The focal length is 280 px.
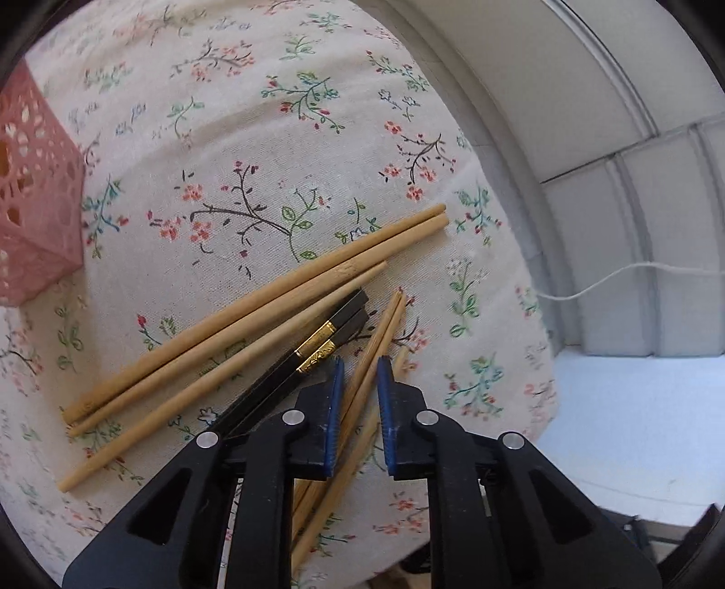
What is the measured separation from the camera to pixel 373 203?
0.14 metres

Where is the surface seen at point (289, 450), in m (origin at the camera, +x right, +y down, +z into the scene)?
(-0.020, 0.043, 0.068)

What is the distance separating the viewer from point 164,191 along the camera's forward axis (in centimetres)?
10.0

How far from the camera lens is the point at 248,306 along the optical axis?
4.34 inches

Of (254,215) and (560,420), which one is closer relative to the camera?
(254,215)

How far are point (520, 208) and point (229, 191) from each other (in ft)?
2.20

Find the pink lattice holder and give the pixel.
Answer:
(32, 204)

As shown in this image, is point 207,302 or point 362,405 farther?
point 362,405

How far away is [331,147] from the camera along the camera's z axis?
132 mm

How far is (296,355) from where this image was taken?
115 millimetres

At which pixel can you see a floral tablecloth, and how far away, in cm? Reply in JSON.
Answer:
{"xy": [281, 150], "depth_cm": 12.2}

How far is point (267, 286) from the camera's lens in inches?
4.52

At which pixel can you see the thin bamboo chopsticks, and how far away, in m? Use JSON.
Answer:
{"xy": [383, 326], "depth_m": 0.135}

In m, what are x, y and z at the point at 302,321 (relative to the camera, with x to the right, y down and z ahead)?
(-0.026, 0.011, 0.118)

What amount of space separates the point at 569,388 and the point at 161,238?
70.1 cm

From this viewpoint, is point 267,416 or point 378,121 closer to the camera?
point 267,416

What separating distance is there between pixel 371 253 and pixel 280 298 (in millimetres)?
48

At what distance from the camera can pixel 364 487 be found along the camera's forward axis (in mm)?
123

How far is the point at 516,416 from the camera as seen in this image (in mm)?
166
